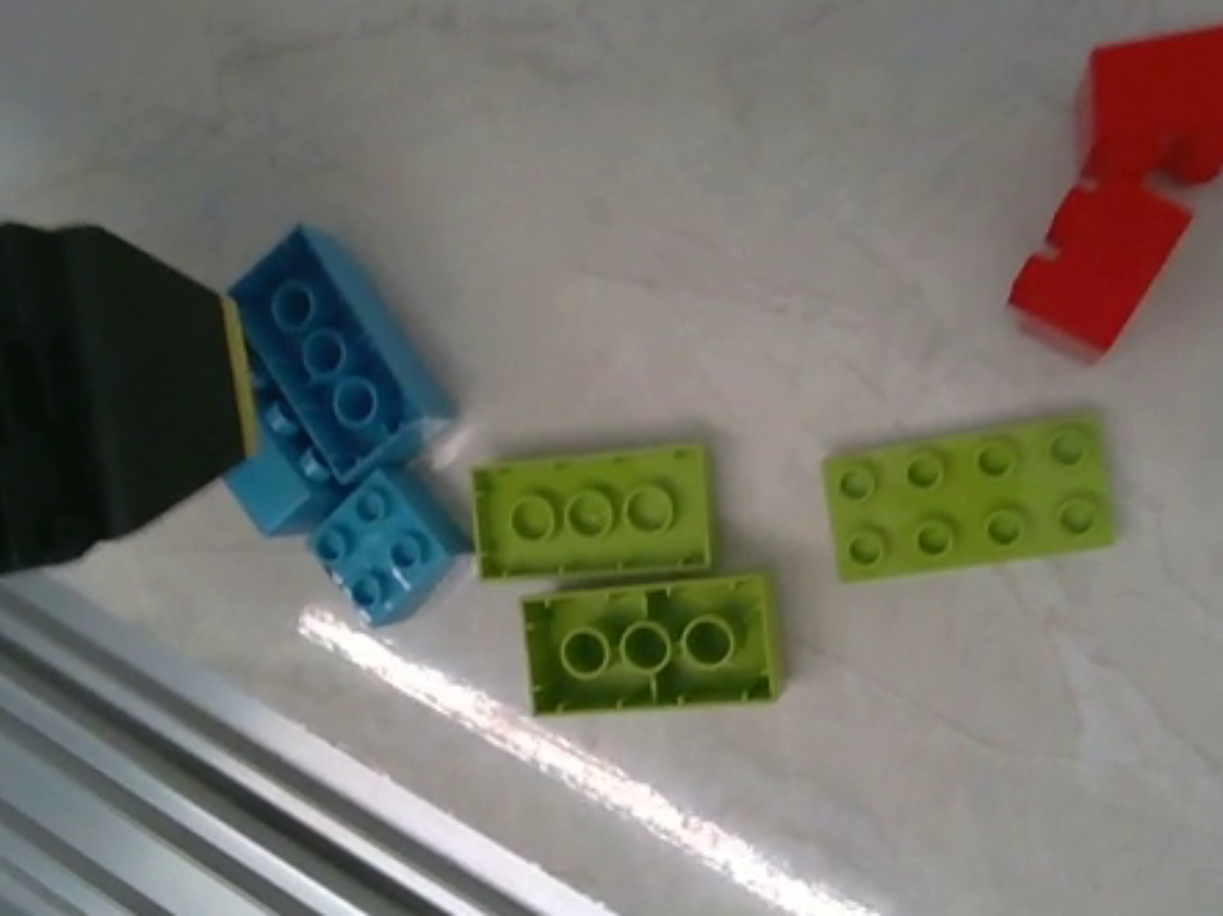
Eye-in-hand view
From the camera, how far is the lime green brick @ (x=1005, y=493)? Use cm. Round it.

26 centimetres

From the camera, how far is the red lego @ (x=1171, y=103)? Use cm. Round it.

22 centimetres

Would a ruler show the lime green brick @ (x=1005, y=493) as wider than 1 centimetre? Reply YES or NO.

YES

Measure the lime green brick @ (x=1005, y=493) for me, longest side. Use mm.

64 millimetres

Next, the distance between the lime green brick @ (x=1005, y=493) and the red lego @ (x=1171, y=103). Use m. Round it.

0.09 metres

